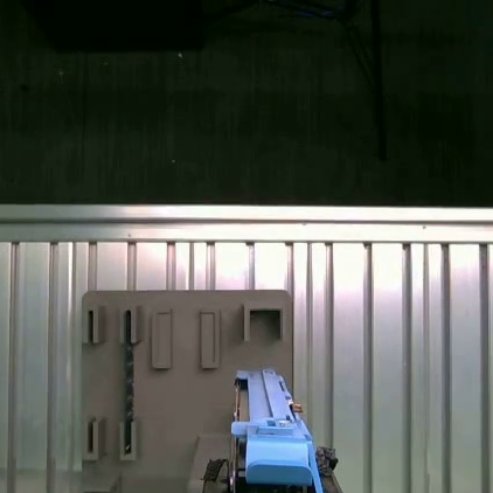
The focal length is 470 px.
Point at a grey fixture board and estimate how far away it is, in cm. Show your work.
Location: (164, 353)
Opposite edges: (187, 291), (187, 481)
Span in pixels = 481 - 291 = 190 px
Real span ≈ 18.5 cm
Distance from the camera = focal length × real span / span in pixels = 470 × 18.5 / 190 = 45.8 cm
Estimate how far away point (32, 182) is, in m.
1.27
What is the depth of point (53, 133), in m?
1.27
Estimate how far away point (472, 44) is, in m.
1.29
